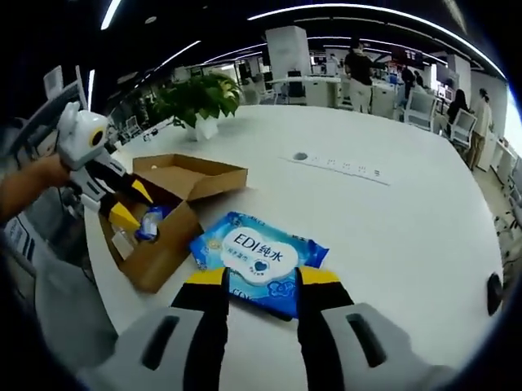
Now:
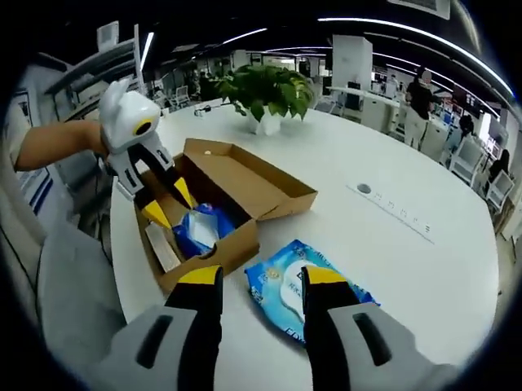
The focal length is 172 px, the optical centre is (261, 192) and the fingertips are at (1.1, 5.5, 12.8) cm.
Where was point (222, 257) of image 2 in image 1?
[168, 240]
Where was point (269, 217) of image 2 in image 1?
[196, 196]
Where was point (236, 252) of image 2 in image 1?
[179, 234]
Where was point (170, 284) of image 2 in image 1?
[135, 272]
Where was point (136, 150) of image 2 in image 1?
[92, 165]
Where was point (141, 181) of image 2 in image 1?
[103, 189]
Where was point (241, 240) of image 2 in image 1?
[178, 222]
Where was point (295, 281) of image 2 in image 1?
[233, 246]
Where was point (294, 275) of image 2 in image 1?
[232, 241]
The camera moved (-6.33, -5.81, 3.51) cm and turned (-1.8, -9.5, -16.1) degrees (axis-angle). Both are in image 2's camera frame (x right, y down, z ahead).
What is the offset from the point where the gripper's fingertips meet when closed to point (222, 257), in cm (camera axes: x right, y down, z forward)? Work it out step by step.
Same point in image 1: (168, 240)
Lens distortion: large, but it has little effect on this depth
Without the rotation = (168, 240) rotated by (1.8, 9.5, 16.1) degrees = (194, 209)
Disparity in y = 209 - 257 = -48 px
Pixels from centre = 209 - 192 = 17 px
Depth = (focal length × move down - pixels from centre × move ahead) / disparity = (172 × (-5.81) - 17 × 3.51) / (-48) = (-999.32 - 59.67) / (-48) = -1058.99 / (-48) = 22.1 cm
Right of the camera ≈ -5.5 cm
Down from the camera ≈ 9.0 cm
From the fingertips = (right, down, depth) - fingertips = (-5.5, 9.0, 22.1) - (1.1, 5.5, 12.8) = (-6.6, 3.5, 9.3) cm
If I closed now, would that point be between the fingertips? no
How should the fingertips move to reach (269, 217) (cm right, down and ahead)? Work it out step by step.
Same point in image 1: (196, 196)
Lens distortion: small
Without the rotation = (196, 196) rotated by (1.8, 9.5, 16.1) degrees = (229, 177)
Disparity in x = 229 - 269 = -40 px
Pixels from centre = 229 - 261 = -32 px
Depth = (focal length × move right - pixels from centre × move ahead) / disparity = (172 × (-6.33) - (-32) × 3.51) / (-40) = (-1088.76 - (-112.32)) / (-40) = -976.44 / (-40) = 24.4 cm
Right of the camera = (x - centre x) × depth / focal length = (269 - 261) × 24.4 / 172 = 1.1 cm
Down from the camera = (y - centre y) × depth / focal length = (217 - 192) × 24.4 / 172 = 3.5 cm
From the fingertips = (right, down, depth) - fingertips = (1.1, 3.5, 24.4) - (1.1, 5.5, 12.8) = (0.0, -2.0, 11.6) cm
If I closed now, would that point be between the fingertips? no
